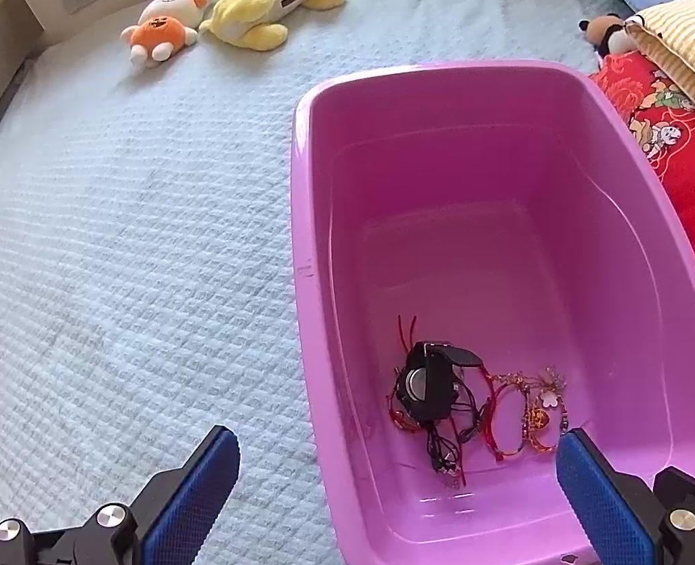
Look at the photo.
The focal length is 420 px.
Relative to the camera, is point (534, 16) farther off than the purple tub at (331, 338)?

yes

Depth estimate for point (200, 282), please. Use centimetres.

45.5 cm

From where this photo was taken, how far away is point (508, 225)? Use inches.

17.1 in

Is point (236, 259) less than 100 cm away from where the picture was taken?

yes

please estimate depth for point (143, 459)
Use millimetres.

382 mm

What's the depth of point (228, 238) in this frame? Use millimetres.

473 mm

